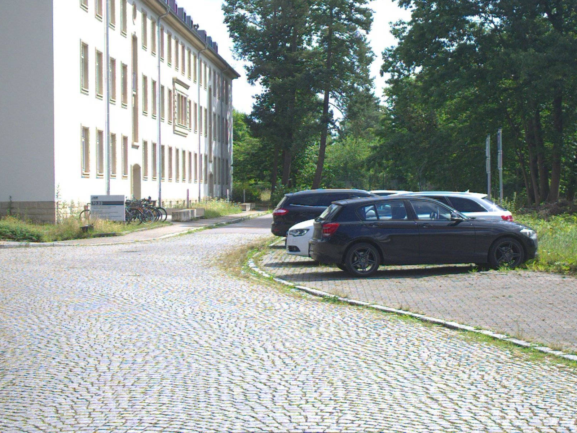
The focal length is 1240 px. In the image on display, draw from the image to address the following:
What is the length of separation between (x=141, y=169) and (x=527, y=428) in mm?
55599

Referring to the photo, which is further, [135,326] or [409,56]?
[409,56]

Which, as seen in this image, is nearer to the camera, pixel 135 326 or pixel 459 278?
pixel 135 326

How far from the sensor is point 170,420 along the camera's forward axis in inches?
324

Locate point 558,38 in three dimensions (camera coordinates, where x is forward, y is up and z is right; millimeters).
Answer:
(58709, 8434, 12842)

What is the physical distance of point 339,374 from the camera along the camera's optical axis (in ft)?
33.8

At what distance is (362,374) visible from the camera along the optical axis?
407 inches

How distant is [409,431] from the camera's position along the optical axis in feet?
25.8

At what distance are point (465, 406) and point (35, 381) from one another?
357 centimetres

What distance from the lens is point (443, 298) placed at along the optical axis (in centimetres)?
1834

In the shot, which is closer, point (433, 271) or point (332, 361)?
point (332, 361)

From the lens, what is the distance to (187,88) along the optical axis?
77.6 metres

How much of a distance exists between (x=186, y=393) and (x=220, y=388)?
31cm

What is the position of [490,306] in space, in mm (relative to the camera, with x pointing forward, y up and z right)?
(16882, -1225, 2758)

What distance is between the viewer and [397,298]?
737 inches

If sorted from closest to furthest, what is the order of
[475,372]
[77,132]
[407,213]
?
[475,372]
[407,213]
[77,132]

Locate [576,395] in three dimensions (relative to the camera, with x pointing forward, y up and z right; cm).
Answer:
(940, -135, 220)

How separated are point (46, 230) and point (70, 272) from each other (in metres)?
16.3

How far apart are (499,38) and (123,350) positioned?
183 ft

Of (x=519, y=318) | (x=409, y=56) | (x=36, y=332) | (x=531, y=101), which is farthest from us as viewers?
(x=409, y=56)

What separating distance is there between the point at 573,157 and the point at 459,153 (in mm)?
6661

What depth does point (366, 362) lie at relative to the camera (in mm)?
10975

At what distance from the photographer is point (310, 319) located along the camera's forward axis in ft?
48.2
